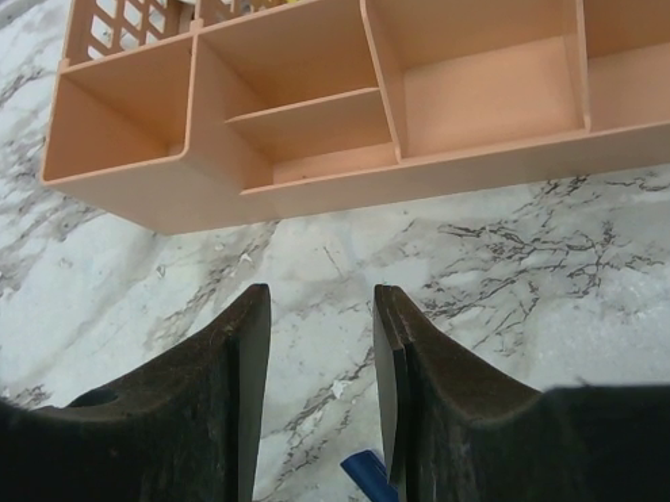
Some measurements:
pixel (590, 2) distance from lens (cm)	22
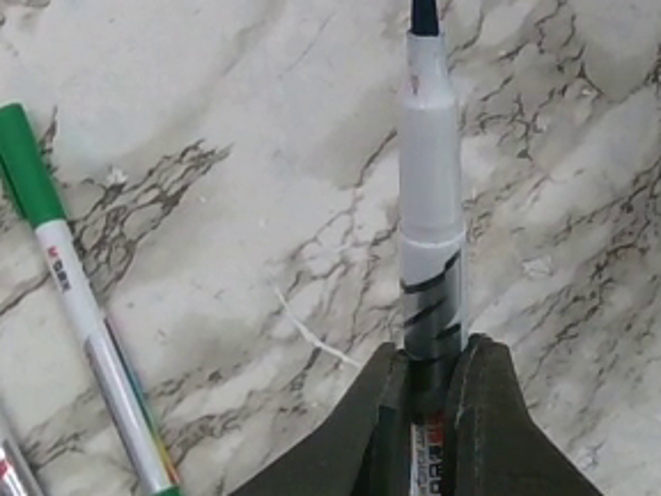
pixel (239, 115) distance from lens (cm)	32
